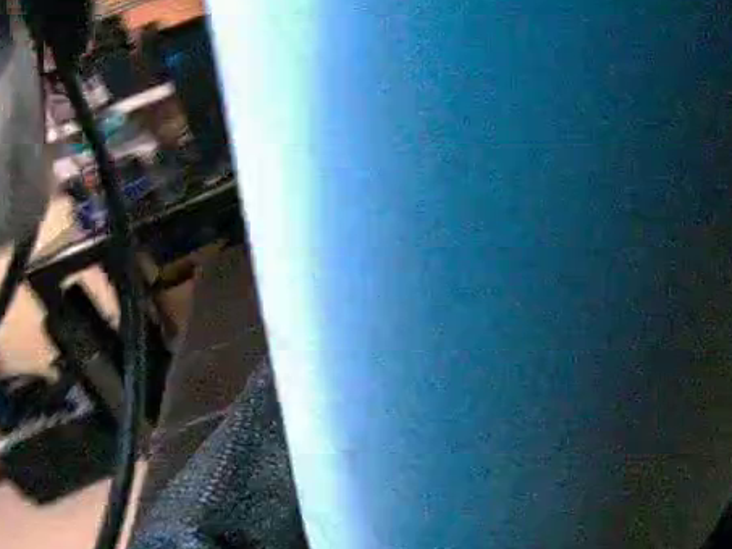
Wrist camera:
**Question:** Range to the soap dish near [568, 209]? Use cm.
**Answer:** Not in this picture.

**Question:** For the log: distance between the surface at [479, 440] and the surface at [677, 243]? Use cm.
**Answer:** Around 2.0 cm.

